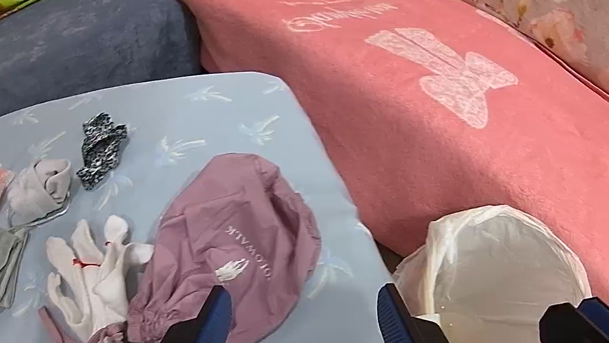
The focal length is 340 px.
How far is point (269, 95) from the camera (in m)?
0.41
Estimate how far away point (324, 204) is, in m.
0.32
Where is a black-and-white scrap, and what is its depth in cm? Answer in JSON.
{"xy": [103, 150], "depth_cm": 29.4}
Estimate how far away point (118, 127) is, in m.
0.31
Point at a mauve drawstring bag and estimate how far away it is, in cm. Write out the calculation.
Pixel: (238, 252)
Edge pixels: (156, 233), (296, 303)
Size in pixels = sqrt((296 - 156)^2 + (303 - 233)^2) = 157 px
Actual size ≈ 11.4 cm
Depth = focal length * actual size / size in pixels = 340 * 11.4 / 157 = 24.7 cm
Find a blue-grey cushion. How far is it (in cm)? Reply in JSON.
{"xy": [39, 65], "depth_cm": 42.4}
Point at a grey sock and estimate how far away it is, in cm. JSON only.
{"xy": [39, 189], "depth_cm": 23.0}
